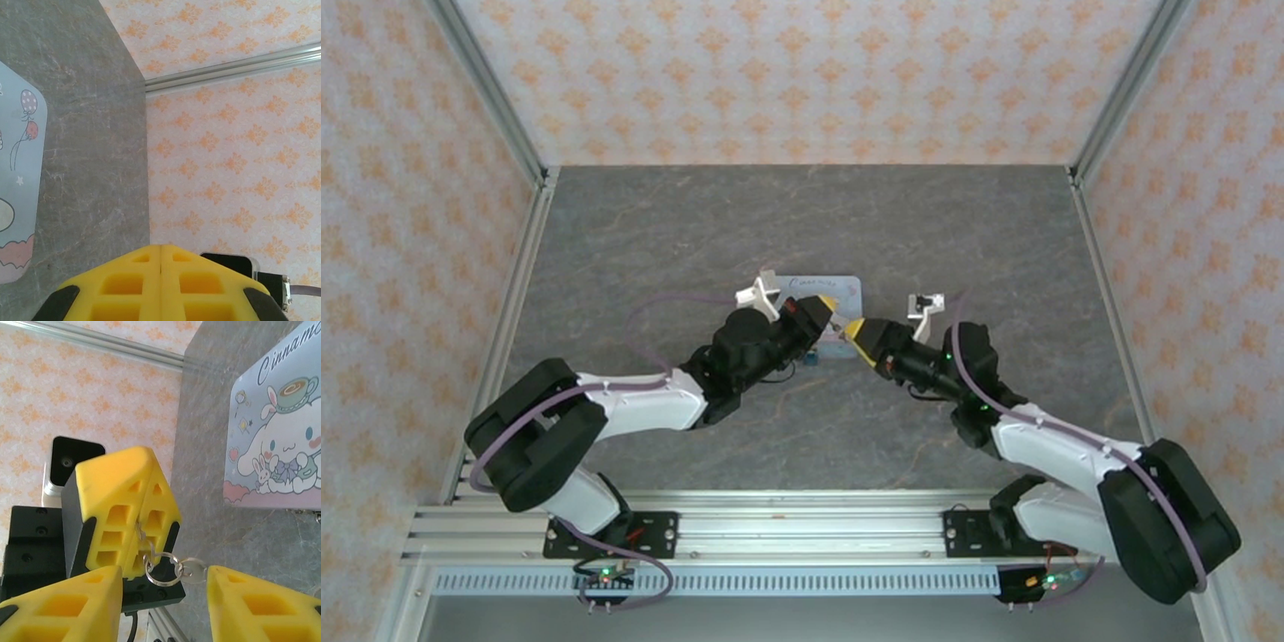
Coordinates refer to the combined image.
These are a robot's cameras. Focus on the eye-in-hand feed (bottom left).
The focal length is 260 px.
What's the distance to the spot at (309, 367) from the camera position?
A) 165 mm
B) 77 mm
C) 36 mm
A)
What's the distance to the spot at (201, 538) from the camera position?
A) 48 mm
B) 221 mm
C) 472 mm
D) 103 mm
C)
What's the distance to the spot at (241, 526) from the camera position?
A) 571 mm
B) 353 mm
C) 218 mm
B)
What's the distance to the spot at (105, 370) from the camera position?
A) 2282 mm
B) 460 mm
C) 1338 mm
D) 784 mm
D)
